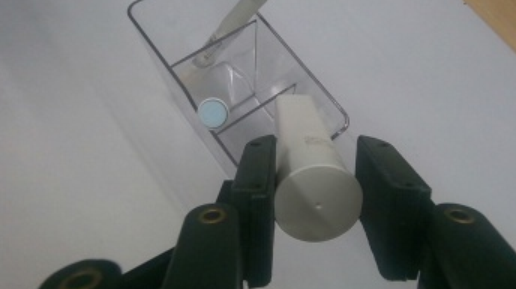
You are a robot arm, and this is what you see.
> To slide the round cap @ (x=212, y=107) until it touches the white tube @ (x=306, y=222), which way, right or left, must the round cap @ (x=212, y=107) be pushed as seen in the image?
right
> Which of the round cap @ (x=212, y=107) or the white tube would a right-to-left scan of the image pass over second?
the round cap
